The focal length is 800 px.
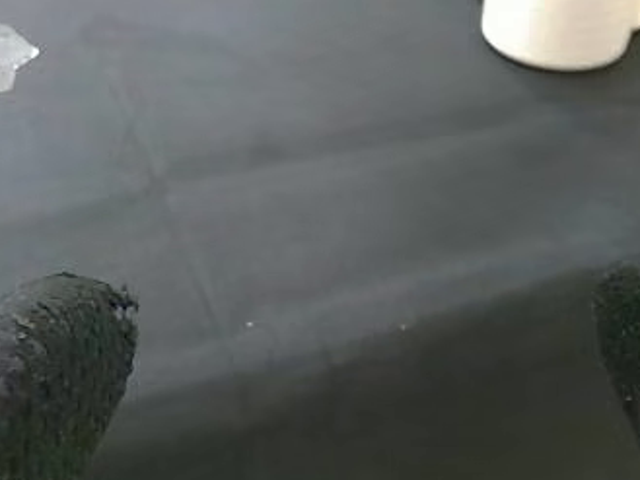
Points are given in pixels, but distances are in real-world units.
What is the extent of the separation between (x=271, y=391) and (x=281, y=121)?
90mm

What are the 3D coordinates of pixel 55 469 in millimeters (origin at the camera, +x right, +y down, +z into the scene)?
(-26, 22, 76)

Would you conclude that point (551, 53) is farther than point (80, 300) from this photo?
Yes

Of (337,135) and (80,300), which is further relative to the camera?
(337,135)

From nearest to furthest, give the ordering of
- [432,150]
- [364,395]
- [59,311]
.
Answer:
[59,311] → [364,395] → [432,150]

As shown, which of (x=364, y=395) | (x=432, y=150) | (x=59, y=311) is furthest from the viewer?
(x=432, y=150)

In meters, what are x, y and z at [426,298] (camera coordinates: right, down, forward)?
(0.024, 0.013, 0.177)

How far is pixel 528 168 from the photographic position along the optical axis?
21.0 centimetres

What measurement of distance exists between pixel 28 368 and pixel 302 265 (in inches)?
4.46

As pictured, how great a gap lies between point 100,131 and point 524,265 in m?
0.122

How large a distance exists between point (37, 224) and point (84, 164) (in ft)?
0.083

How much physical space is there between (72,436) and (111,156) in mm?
143

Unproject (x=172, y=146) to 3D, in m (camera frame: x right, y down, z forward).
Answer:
(-0.041, -0.026, 0.217)

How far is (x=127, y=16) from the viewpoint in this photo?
0.275m

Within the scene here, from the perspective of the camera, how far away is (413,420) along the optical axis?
0.174m

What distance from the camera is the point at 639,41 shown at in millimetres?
257

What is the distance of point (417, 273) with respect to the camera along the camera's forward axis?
0.594ft

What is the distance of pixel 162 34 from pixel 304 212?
10.5 centimetres

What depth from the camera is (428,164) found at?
8.30 inches

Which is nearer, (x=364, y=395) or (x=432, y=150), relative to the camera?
(x=364, y=395)

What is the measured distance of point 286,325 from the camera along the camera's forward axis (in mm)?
170

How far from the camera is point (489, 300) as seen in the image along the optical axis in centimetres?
17.7

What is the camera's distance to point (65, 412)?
0.079 m
